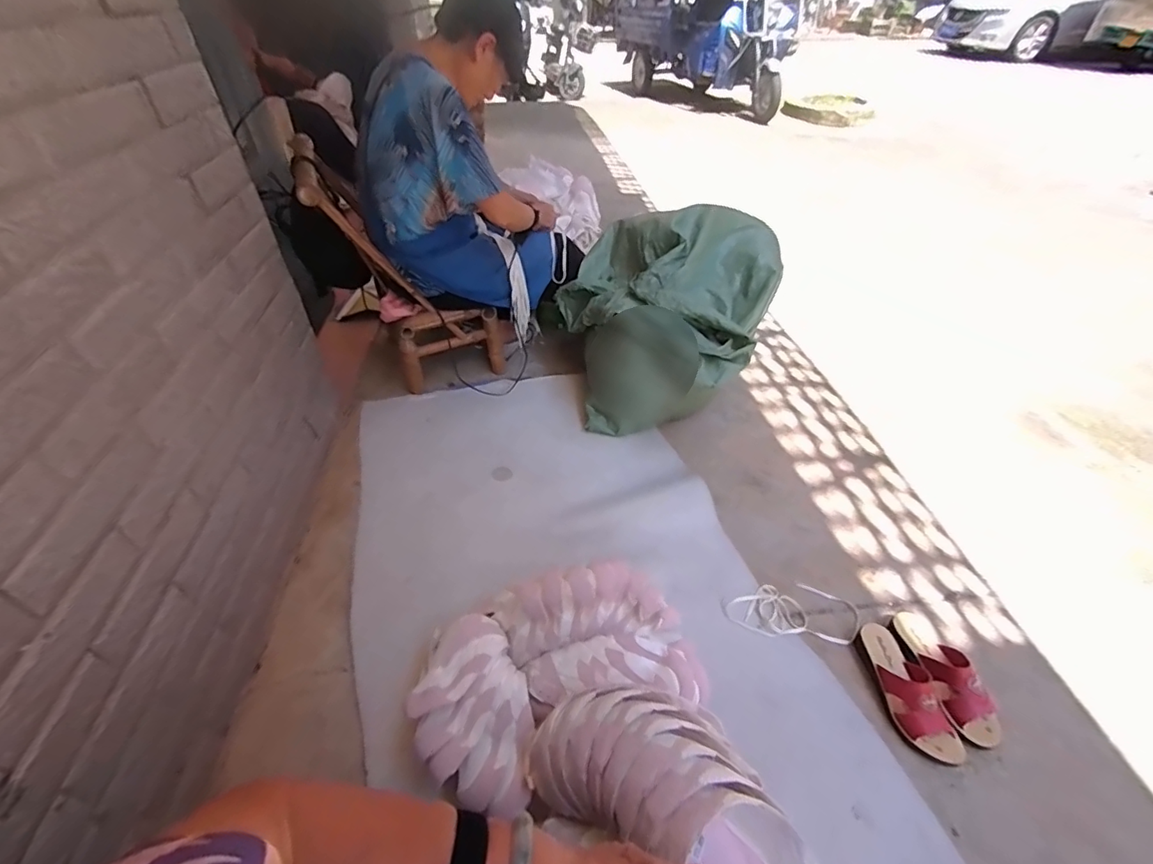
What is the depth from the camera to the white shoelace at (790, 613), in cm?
102.8
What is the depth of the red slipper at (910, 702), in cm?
90.7
